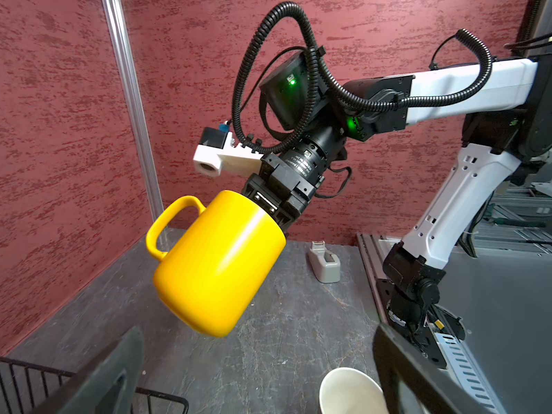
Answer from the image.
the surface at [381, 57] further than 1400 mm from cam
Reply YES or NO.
NO
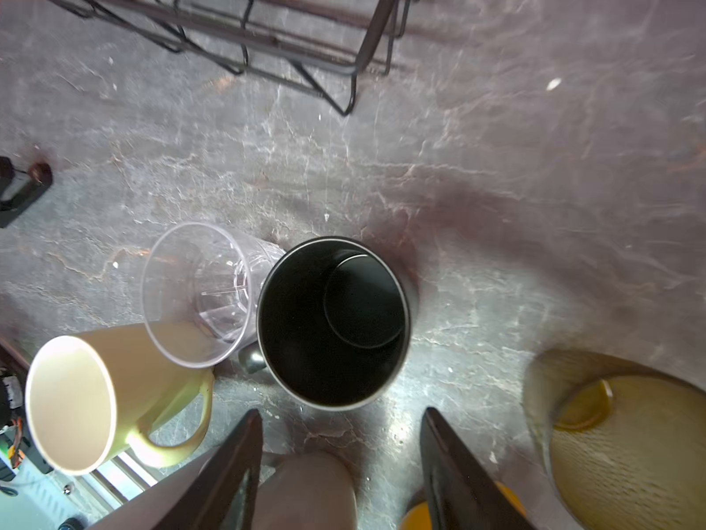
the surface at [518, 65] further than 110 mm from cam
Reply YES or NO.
YES
